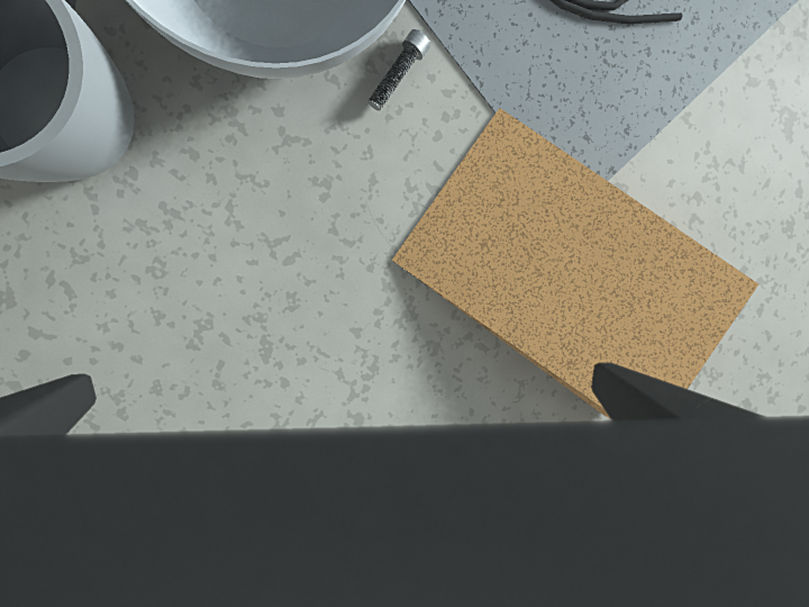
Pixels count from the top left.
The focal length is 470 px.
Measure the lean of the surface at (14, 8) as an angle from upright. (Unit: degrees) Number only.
6

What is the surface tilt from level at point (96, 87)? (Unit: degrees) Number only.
89

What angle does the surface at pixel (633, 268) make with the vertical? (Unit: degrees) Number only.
76

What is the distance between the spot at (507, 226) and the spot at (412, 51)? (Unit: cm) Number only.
10

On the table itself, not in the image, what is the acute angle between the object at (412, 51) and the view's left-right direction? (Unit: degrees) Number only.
55

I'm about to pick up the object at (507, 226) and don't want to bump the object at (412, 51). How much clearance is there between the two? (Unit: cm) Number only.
5

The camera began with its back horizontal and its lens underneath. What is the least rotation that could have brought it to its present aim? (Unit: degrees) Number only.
12

